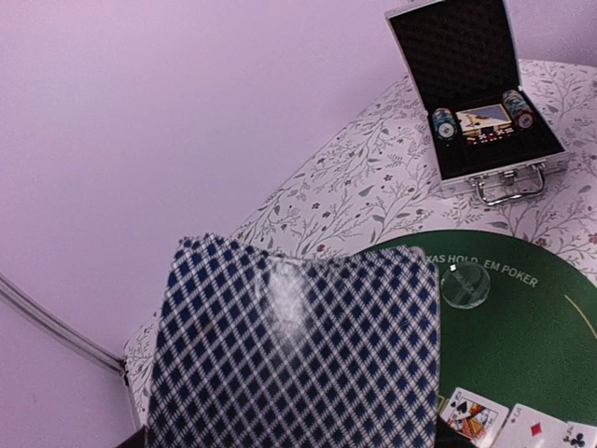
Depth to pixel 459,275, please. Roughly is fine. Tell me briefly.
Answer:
I'd estimate 340 millimetres.
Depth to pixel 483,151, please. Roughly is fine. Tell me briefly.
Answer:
I'd estimate 433 millimetres.
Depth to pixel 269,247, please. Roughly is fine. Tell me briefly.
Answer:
I'd estimate 572 millimetres.
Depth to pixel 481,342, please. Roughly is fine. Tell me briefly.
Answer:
I'd estimate 277 millimetres.
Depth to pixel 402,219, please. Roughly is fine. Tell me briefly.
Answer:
I'd estimate 456 millimetres.
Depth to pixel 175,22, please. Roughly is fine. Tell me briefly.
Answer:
I'd estimate 473 millimetres.
